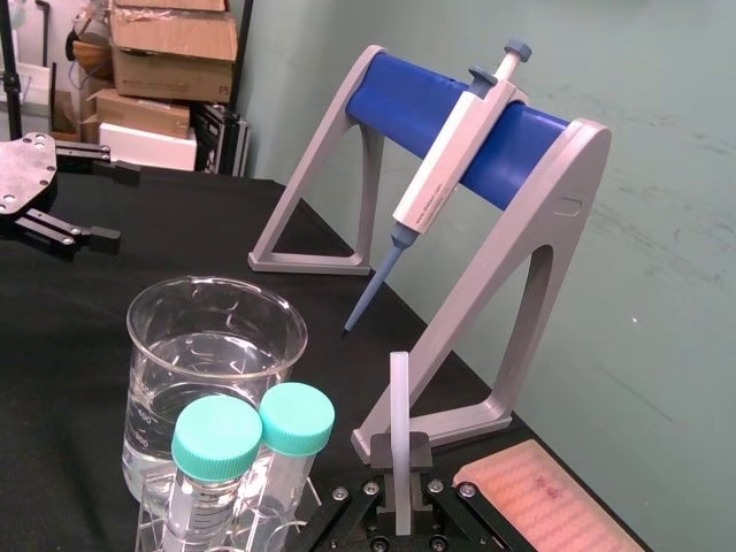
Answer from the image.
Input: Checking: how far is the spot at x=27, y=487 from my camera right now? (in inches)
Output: 10.2
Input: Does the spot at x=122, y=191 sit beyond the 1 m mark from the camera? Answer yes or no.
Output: No.
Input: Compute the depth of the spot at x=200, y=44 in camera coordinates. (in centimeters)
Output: 162.8
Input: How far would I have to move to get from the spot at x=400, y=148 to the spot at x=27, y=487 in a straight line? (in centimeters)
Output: 88.8
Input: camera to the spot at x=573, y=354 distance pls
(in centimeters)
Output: 69.7
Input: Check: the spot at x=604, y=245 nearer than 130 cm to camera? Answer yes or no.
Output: Yes.
